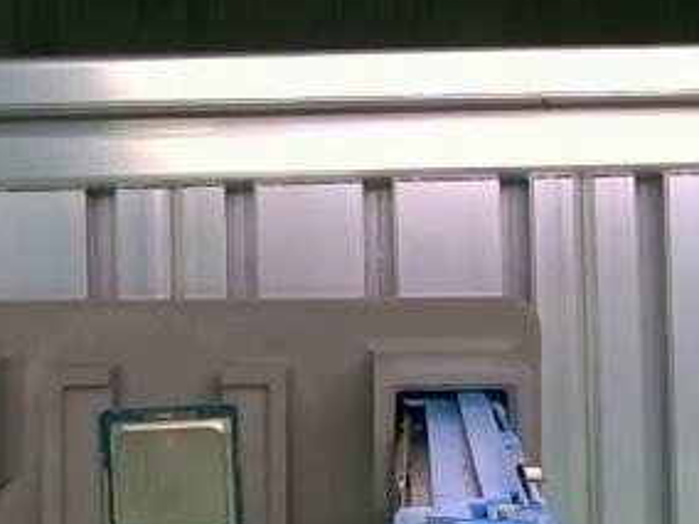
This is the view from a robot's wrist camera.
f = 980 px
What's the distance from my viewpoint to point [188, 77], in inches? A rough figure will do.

Roughly 11 inches.

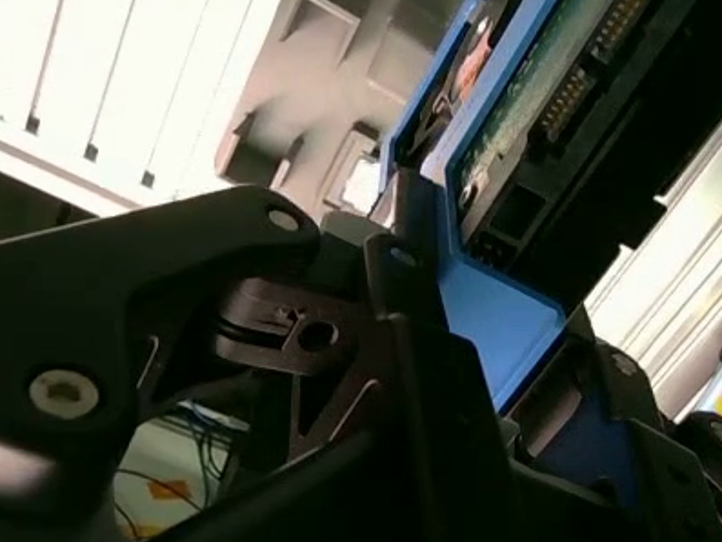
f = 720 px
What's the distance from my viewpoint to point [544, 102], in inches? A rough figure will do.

Roughly 5 inches.

